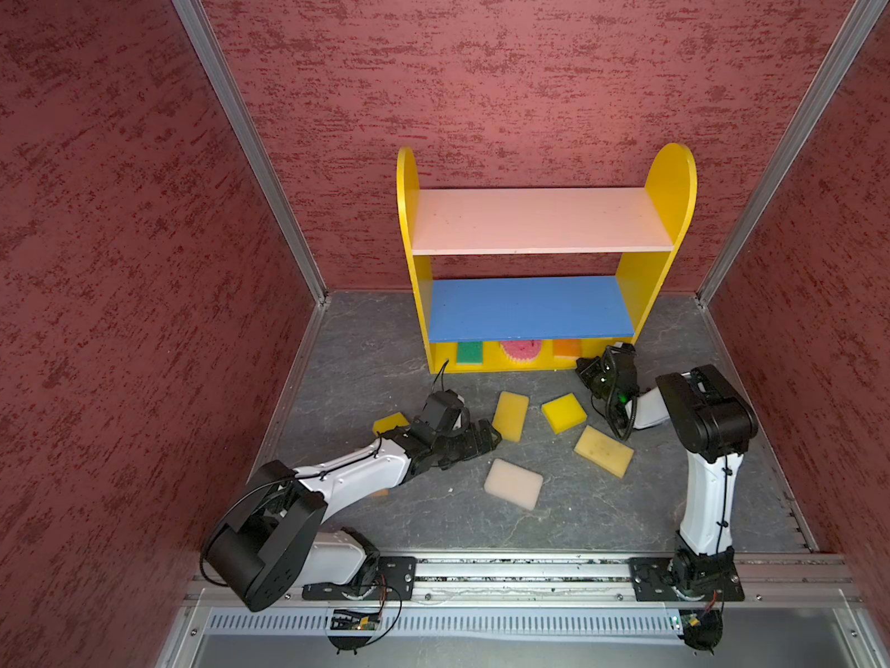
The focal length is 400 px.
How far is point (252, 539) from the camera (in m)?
0.44
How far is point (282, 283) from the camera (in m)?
1.07
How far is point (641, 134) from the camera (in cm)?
89.5
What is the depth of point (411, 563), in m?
0.77
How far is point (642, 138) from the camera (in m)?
0.90
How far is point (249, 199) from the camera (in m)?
0.92
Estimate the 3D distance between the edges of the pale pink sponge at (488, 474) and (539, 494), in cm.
11.5
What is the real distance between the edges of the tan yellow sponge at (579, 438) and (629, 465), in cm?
12.3
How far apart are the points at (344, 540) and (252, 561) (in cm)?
21.4
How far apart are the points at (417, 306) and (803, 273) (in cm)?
84.6
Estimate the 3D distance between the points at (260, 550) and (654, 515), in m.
0.72
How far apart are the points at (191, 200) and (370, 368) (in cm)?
51.9
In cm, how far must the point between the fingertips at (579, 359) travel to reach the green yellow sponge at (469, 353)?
29.3
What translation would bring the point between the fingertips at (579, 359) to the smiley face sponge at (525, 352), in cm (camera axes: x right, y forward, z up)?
-14.6, -2.7, 2.2
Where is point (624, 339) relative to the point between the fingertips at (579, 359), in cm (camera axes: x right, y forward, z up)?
9.5, -7.4, 5.6
